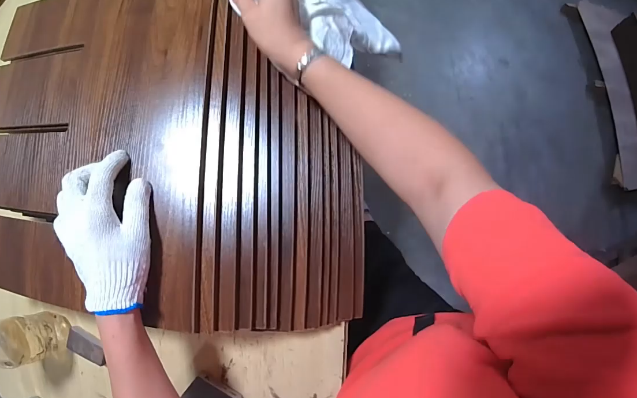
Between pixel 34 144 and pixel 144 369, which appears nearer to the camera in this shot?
pixel 144 369

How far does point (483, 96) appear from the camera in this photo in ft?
4.673

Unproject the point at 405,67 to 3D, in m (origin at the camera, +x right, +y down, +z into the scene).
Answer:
(0.388, -0.543, 1.416)

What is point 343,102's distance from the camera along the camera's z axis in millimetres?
342

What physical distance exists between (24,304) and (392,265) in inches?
31.01

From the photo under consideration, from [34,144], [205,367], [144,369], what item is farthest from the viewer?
[205,367]

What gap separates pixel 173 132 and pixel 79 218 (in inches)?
5.02

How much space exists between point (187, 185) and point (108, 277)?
117 mm

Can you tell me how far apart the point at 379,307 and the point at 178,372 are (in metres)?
0.402

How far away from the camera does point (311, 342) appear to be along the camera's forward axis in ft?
1.533

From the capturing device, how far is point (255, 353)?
1.511 ft

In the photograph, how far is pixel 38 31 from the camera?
32.9 cm

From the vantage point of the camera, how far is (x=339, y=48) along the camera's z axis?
0.429 m

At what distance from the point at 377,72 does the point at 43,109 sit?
1.294 m

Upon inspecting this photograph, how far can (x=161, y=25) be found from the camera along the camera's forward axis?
1.109 ft

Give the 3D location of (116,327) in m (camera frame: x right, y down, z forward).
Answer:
(-0.167, 0.118, 0.259)

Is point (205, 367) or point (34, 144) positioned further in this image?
point (205, 367)

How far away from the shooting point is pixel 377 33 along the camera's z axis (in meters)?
0.530

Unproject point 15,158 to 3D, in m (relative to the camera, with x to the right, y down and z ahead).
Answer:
(-0.366, -0.038, 0.316)

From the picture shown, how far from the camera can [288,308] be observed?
0.390 meters

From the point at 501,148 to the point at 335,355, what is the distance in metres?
1.299

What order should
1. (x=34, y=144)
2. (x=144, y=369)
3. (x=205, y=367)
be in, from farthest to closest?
(x=205, y=367), (x=34, y=144), (x=144, y=369)
